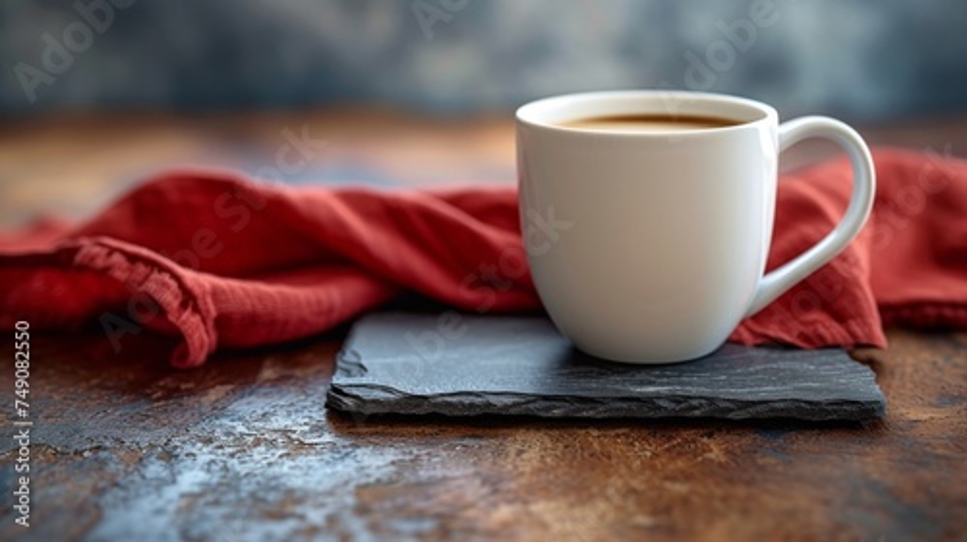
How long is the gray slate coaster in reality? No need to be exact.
About 18 cm
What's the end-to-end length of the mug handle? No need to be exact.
About 7 cm
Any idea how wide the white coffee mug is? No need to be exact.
About 9 cm
